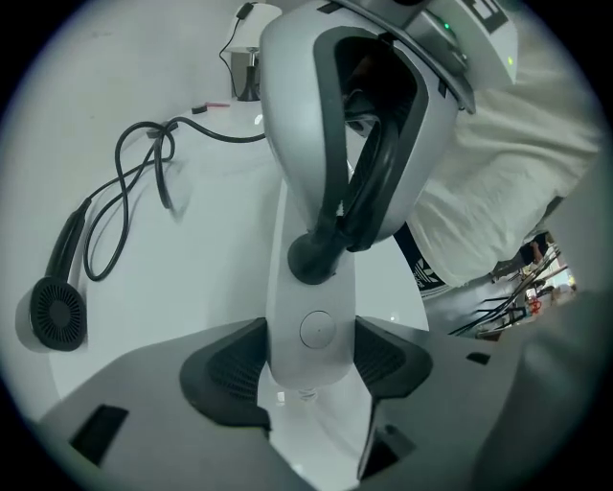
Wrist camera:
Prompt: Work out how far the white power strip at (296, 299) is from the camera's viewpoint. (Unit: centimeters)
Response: The depth is 8.4 centimetres.

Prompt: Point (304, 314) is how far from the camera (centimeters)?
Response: The camera is 8.2 centimetres from point (304, 314).

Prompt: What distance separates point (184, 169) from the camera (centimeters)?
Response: Estimated at 15.8 centimetres.

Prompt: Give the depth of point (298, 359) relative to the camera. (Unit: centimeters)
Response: Its depth is about 7.1 centimetres.

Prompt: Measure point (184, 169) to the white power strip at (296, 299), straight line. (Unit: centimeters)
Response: approx 23.9 centimetres

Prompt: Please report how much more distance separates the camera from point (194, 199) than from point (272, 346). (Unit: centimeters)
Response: I'd say 6.7 centimetres.

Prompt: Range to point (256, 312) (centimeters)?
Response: Roughly 10.5 centimetres from the viewpoint.

